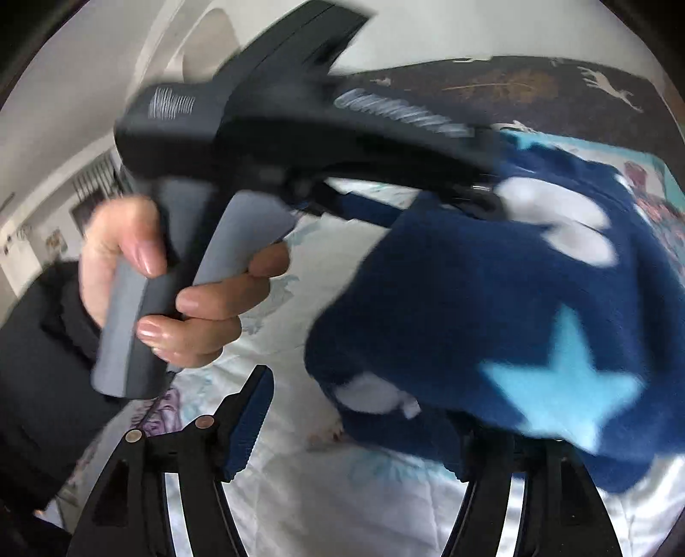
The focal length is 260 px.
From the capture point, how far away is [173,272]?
0.263 ft

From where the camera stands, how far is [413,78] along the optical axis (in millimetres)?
796

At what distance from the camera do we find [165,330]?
8.1 cm

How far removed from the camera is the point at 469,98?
0.66 metres

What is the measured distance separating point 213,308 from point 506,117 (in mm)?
950

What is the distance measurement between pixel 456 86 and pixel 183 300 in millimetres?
1148

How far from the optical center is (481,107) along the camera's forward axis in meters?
0.63

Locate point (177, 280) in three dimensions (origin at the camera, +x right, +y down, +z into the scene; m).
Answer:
(-0.060, -0.006, 0.083)

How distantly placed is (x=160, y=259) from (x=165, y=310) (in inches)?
0.89

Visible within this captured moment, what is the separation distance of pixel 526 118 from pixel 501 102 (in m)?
0.13

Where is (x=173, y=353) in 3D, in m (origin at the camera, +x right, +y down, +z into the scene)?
(-0.066, 0.022, 0.087)

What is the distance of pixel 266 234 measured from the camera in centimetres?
9.3

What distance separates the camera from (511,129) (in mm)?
556

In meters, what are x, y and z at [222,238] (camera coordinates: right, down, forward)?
(-0.042, -0.021, 0.085)

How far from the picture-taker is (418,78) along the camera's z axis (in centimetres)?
78.6

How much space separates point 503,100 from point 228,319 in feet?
3.42

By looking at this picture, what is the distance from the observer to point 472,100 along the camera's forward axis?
65.5 centimetres
